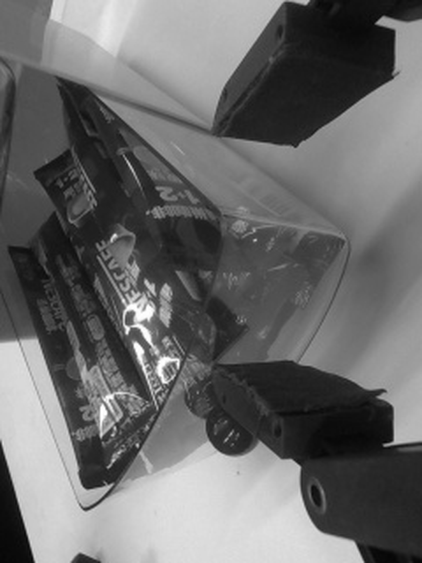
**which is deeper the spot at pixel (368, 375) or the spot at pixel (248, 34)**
spot at pixel (248, 34)

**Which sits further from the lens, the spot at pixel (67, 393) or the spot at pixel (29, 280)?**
spot at pixel (29, 280)

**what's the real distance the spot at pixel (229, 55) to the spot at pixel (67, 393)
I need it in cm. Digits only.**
18.2

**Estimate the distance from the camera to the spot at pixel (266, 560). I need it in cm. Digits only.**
18.0

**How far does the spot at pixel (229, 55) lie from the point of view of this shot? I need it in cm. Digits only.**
19.3

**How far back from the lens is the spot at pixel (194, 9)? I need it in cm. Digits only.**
21.2

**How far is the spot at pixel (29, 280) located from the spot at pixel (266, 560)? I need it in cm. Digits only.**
18.8

